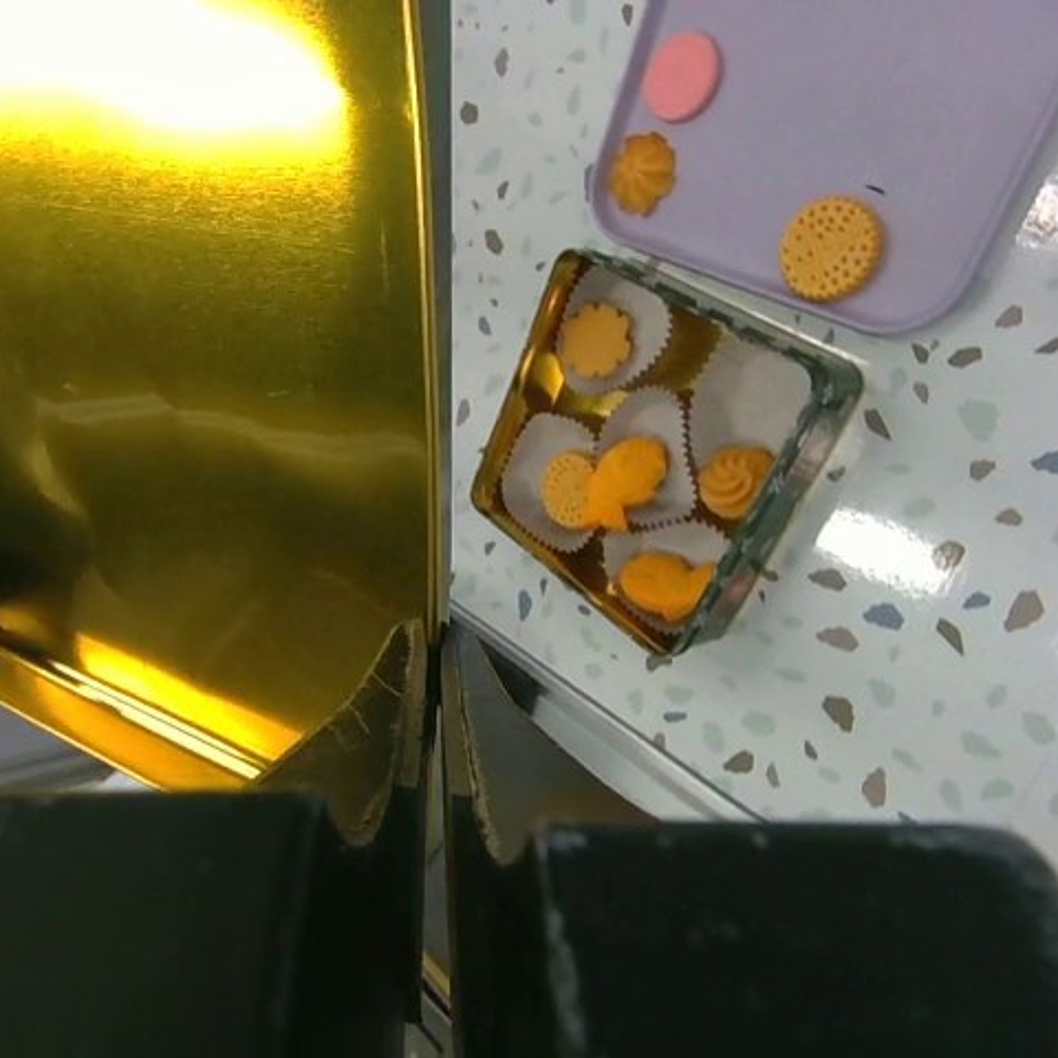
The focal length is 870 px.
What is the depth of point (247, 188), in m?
0.14
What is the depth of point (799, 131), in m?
0.43
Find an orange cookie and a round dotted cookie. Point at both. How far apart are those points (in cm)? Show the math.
Orange cookie: at (834, 241), depth ≈ 41.0 cm
Round dotted cookie: at (569, 472), depth ≈ 53.5 cm
Difference across the image ≈ 14.8 cm
Depth difference = 53.5 - 41.0 = 12.5 cm
Total distance = sqrt(difference across the image^2 + depth difference^2) = sqrt(14.8^2 + 12.5^2) = 19.4 cm
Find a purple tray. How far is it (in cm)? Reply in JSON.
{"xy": [922, 100], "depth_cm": 38.6}
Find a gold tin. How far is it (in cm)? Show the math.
Location: (697, 318)
Opposite edges: (571, 582), (722, 303)
Size in pixels = sqrt((722 - 571)^2 + (582 - 303)^2) = 317 px
Real size ≈ 17.9 cm
Depth = focal length * real size / size in pixels = 870 * 17.9 / 317 = 49.1 cm
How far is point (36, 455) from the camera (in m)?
0.20
